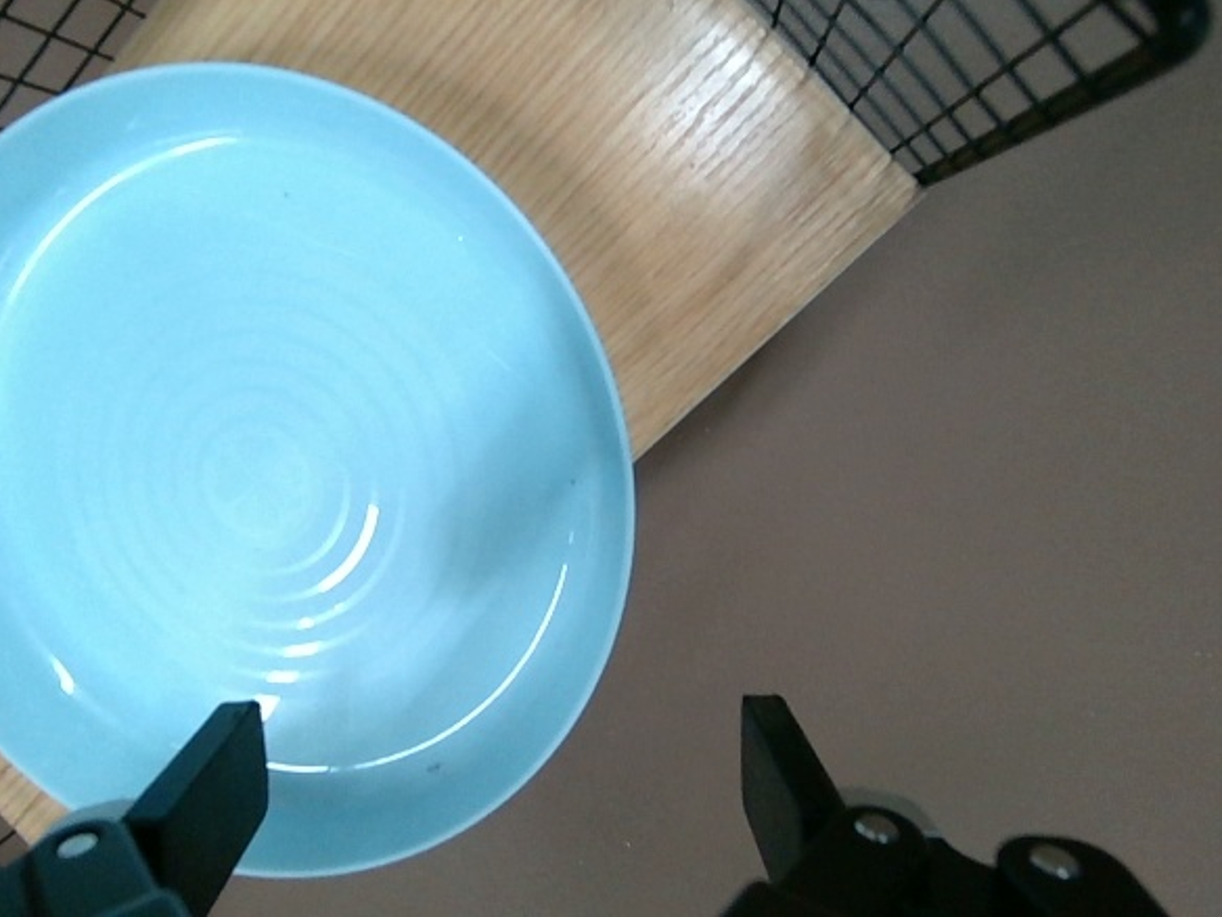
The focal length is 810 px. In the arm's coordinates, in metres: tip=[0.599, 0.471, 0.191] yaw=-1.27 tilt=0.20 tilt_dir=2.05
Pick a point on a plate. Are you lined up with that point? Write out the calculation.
Plate: pixel (252, 398)
Spot straight below the gripper: (525, 670)
Error right in the image ≈ -0.065 m
Error up in the image ≈ 0.061 m
Image right, in the arm's axes = (cos(yaw), sin(yaw)) = (cos(-1.27), sin(-1.27)) = (0.296, -0.955)
Image up, in the arm's axes = (-sin(yaw), cos(yaw)) = (0.955, 0.296)
Move = error right · image right + error up · image up = -0.065 · (0.296, -0.955) + 0.061 · (0.955, 0.296) = (0.039, 0.080) m
Target = tip + move = (0.599, 0.471) + (0.039, 0.080) = (0.638, 0.551) m
Length of the move = √(0.039² + 0.080²) = 0.089 m
Lined up (within 0.02 m)? 0.089 ≥ 0.02, so no
